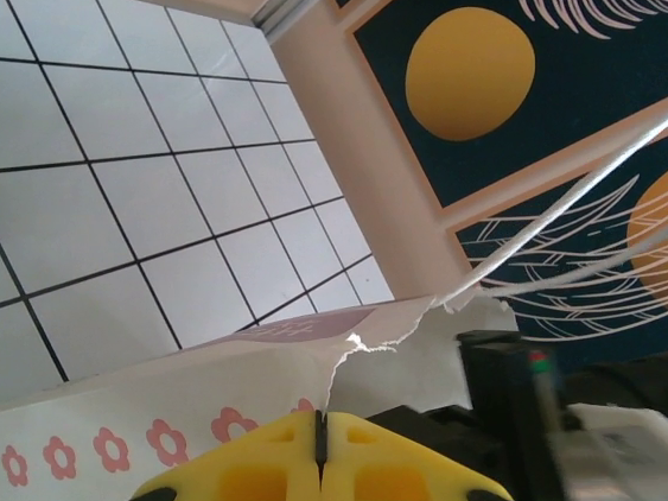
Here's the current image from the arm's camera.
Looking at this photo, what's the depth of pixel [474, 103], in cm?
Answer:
~68.4 cm
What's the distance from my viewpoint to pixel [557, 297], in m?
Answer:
~0.688 m
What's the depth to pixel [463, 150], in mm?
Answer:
~705 mm
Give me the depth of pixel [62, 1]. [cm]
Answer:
~46.0 cm
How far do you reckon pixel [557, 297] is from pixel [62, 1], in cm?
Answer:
~71.0 cm
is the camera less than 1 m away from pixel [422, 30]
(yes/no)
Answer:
yes
